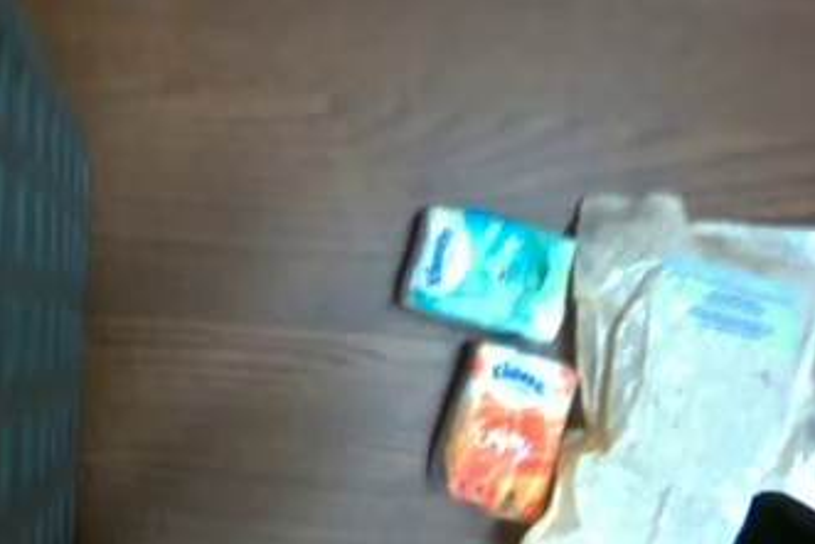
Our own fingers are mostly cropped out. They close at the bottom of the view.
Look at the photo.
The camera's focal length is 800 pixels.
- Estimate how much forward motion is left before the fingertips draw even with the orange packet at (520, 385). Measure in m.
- 0.242 m
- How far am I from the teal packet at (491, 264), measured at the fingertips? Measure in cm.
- 29.8 cm
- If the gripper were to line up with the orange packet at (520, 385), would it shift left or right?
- Right
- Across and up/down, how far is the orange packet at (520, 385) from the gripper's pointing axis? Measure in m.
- 0.081 m to the right and 0.156 m down
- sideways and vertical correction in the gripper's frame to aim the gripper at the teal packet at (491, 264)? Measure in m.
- 0.068 m to the right and 0.106 m down
